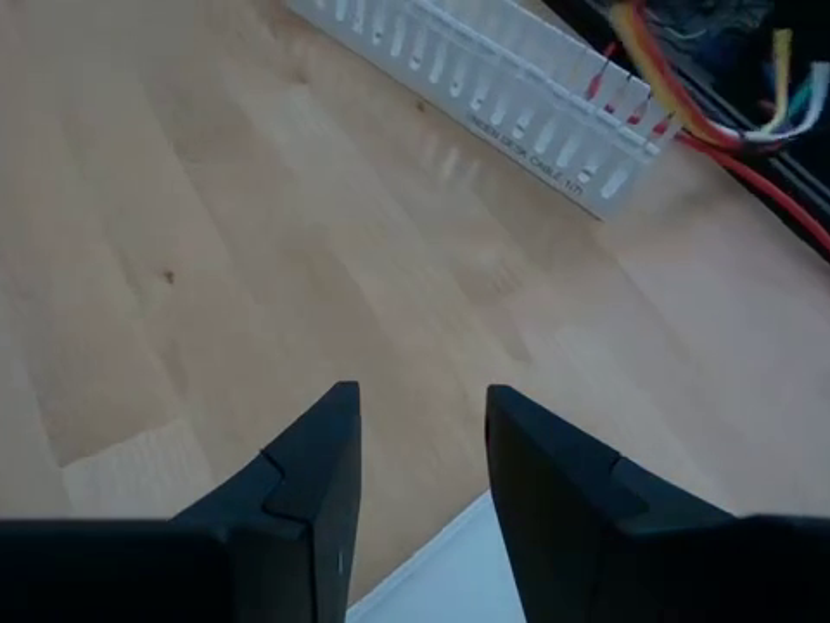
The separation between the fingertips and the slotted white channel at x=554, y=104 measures 9 in.
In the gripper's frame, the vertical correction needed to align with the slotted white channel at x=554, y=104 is 2 in up.
